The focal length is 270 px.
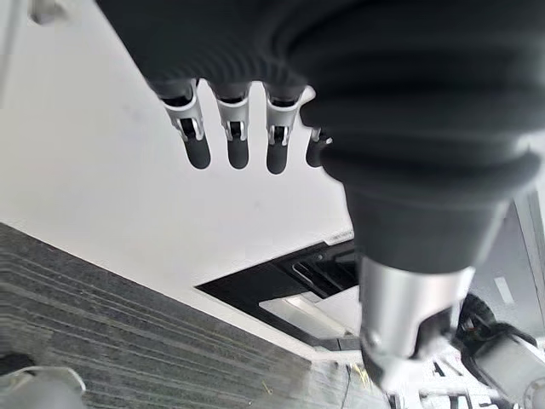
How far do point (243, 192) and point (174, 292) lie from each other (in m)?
0.54

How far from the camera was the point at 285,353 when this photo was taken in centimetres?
96.4

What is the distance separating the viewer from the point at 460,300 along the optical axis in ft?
0.28

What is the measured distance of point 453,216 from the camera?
0.07 m

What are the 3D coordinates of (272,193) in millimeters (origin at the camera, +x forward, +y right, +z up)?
(421, -9, 41)

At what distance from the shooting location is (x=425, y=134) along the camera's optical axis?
59 mm

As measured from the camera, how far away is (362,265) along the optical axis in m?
0.09

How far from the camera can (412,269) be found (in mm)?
79

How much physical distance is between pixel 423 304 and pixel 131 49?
111mm

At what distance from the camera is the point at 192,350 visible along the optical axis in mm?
730

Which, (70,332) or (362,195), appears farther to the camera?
(70,332)

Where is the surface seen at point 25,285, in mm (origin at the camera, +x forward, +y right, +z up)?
(524, -495, -129)

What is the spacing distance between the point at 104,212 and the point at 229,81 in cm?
55.7

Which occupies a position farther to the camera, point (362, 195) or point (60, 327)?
point (60, 327)

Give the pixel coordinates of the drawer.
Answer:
(315, 298)

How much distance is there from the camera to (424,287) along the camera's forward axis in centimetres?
7.9

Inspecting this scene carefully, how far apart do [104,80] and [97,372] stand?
0.57m

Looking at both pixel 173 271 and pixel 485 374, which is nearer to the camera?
pixel 485 374
